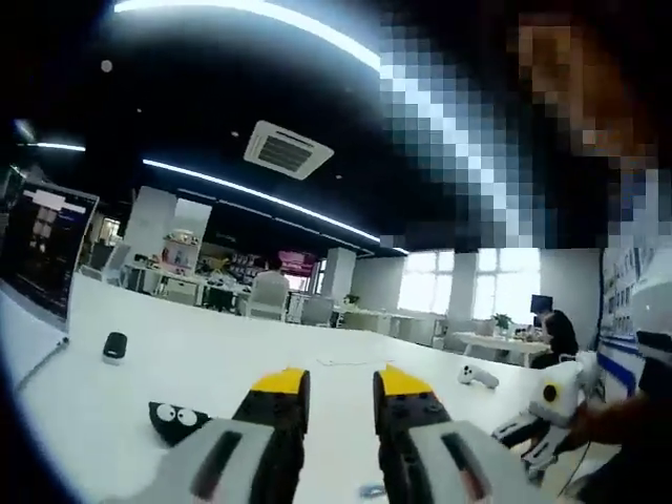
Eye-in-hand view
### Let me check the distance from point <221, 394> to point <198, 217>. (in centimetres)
About 403.1 cm apart.

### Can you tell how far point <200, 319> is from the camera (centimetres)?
Roughly 68.9 cm from the viewpoint.

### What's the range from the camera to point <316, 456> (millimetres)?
185 mm or so.

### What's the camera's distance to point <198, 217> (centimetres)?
Approximately 334.4 cm.

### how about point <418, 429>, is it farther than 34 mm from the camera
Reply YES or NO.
YES

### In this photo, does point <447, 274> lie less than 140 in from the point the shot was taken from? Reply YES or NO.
NO

